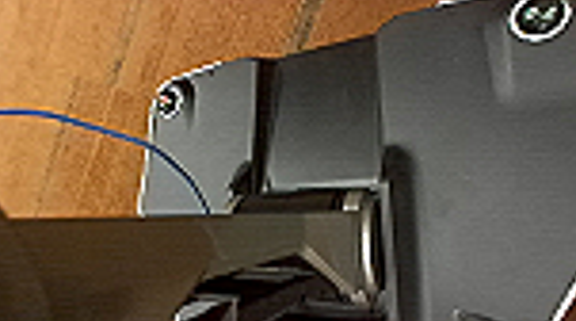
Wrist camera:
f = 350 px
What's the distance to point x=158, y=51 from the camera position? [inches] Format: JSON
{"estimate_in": 39.4}

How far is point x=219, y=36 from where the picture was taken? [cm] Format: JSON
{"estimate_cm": 90.6}

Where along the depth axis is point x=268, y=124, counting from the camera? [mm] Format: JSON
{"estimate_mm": 535}

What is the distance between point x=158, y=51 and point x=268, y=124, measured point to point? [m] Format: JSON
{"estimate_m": 0.633}

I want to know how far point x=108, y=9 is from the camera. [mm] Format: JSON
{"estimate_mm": 1124}

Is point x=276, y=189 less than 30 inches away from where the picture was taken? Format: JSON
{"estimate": true}

